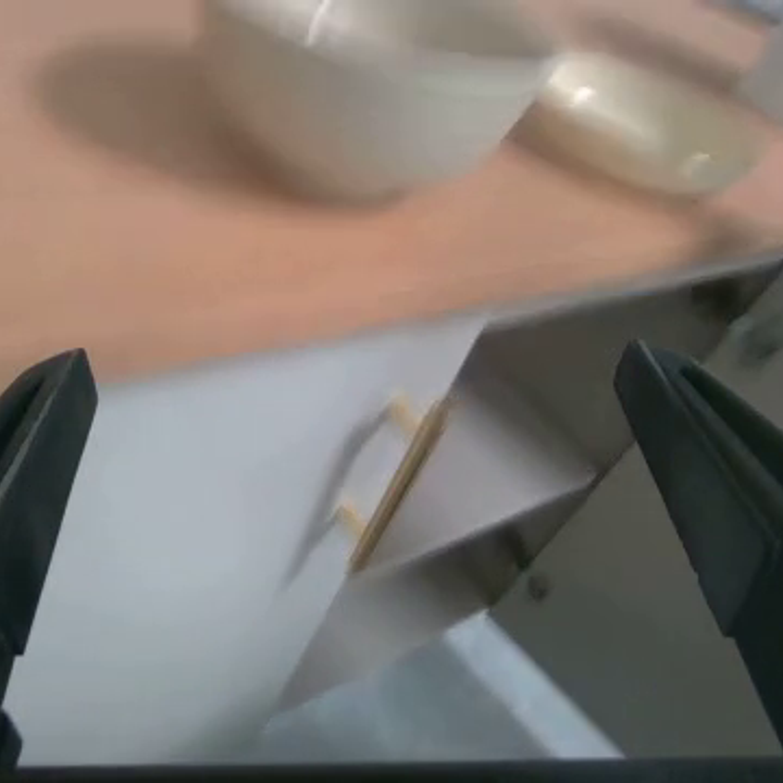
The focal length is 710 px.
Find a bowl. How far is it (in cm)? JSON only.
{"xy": [375, 90], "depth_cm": 19.7}
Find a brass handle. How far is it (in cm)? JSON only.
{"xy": [427, 425], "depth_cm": 32.5}
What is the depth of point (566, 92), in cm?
43.9
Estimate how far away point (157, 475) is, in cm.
24.5
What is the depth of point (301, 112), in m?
0.214
